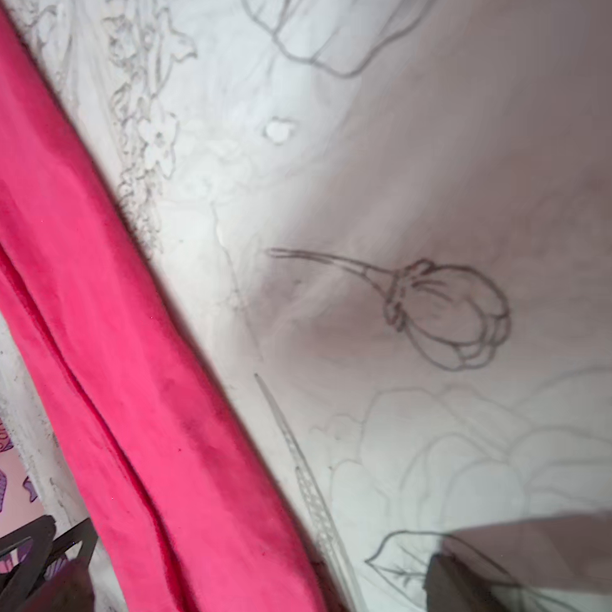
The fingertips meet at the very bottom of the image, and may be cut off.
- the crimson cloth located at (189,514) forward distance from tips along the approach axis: 6.7 centimetres
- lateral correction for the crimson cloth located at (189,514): left
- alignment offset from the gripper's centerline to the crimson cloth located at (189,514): left 3.1 centimetres; down 5.1 centimetres
